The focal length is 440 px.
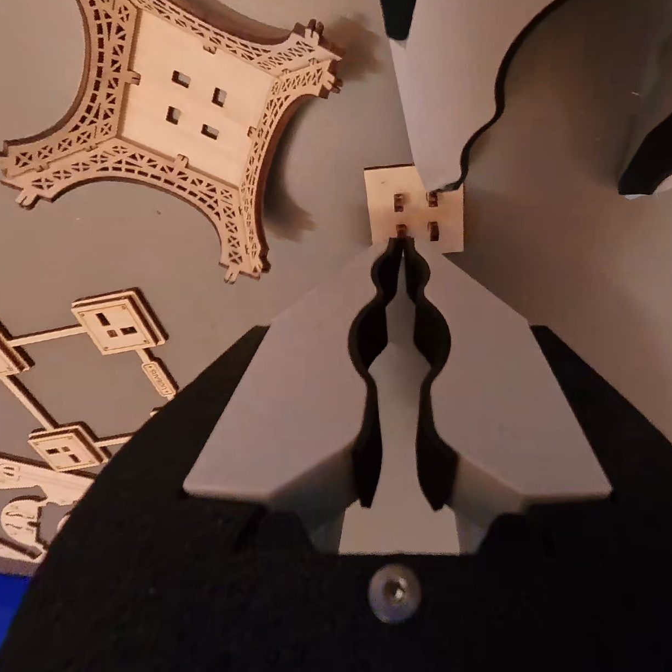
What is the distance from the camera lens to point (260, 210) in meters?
0.135

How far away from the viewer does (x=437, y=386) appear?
0.266 ft

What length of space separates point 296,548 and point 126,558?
0.86 inches

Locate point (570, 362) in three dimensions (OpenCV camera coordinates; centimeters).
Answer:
(4.7, 0.5, 8.3)

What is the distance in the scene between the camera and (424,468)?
77 mm

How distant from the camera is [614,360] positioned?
0.175m

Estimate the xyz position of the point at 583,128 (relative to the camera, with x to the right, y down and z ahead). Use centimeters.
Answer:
(7.8, -6.6, 12.2)

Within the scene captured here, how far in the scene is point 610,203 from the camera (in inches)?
5.32

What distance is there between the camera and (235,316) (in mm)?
180

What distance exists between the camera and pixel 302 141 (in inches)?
5.37

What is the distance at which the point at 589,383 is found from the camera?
3.08 inches

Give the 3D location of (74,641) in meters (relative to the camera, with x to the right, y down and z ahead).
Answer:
(-0.028, 0.033, 0.058)

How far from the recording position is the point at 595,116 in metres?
0.120
